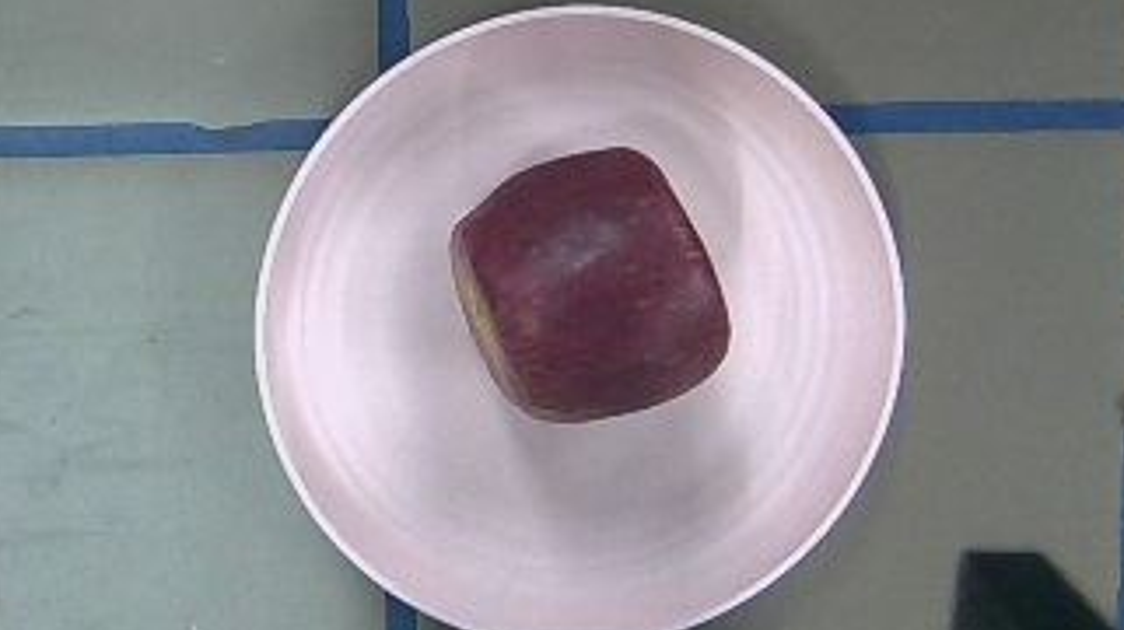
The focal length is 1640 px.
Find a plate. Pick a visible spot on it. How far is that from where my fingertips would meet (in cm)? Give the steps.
Where the fingertips would meet: at (454, 598), depth ≈ 15.9 cm
Plate: at (625, 530), depth ≈ 52.1 cm
Ahead = object depth - fingertip depth = 52.1 - 15.9 = 36.2 cm
Right of the fingertips ≈ 8.0 cm
Down from the fingertips ≈ 6.6 cm
Straight-line distance = sqrt(ahead^2 + right^2 + down^2) = sqrt(36.2^2 + 8.0^2 + 6.6^2) = 37.7 cm
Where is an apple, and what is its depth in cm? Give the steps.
Position in the image: (583, 267)
Edge pixels: (546, 162), (629, 411)
Size in pixels = sqrt((629 - 546)^2 + (411 - 162)^2) = 262 px
Real size ≈ 7.3 cm
Distance from the camera = focal length * real size / size in pixels = 1640 * 7.3 / 262 = 45.7 cm
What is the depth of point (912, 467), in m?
0.527
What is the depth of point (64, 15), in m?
0.508
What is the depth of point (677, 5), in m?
0.509
